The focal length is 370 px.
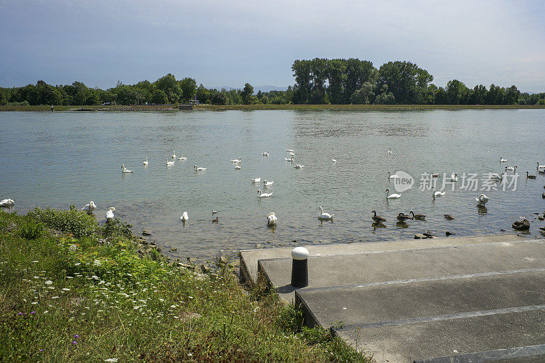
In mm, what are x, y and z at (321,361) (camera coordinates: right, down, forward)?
(522, 1928, 4008)

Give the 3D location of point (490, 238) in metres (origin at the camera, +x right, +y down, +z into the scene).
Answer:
(6.19, 1.63, 10.64)

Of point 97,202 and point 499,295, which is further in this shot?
point 97,202

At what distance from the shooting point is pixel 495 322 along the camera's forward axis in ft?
14.7

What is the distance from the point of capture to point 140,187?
19859 millimetres

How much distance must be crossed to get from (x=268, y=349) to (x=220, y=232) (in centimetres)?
882

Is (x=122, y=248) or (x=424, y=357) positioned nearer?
(x=424, y=357)

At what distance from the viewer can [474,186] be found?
782 inches

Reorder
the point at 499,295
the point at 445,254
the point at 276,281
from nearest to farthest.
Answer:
the point at 499,295
the point at 276,281
the point at 445,254

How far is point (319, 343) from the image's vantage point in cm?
439

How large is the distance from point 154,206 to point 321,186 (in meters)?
8.68

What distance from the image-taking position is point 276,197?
1777cm

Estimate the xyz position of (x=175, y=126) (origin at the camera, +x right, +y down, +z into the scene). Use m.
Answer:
(-16.33, -9.28, 62.91)

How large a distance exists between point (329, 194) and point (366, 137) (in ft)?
98.0

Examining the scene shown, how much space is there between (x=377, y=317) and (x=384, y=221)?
9.71 meters

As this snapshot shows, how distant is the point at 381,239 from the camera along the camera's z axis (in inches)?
484

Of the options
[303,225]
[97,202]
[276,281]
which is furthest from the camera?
[97,202]

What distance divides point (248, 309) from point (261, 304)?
309mm

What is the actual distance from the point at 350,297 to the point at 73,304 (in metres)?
3.77

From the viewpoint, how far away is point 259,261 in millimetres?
7441

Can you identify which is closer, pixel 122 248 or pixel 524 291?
pixel 524 291

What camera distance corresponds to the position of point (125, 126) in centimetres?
6212
